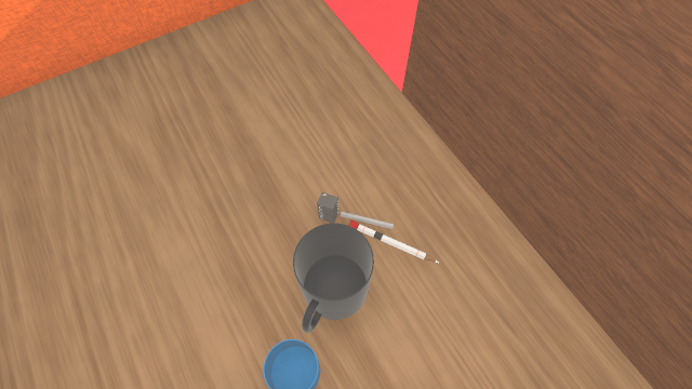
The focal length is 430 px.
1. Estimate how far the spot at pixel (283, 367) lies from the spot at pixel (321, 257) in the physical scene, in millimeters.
150 mm
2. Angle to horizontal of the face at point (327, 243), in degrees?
89 degrees
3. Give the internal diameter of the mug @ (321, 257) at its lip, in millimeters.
89 mm
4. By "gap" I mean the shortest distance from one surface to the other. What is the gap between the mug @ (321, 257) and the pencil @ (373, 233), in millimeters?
43 mm
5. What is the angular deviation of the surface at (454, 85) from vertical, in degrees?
0 degrees
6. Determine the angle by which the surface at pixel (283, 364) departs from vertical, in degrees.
90 degrees
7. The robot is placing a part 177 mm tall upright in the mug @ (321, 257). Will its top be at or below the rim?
no
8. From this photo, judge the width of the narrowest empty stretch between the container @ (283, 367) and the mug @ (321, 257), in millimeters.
10 mm
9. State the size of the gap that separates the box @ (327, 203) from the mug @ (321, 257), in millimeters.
49 mm
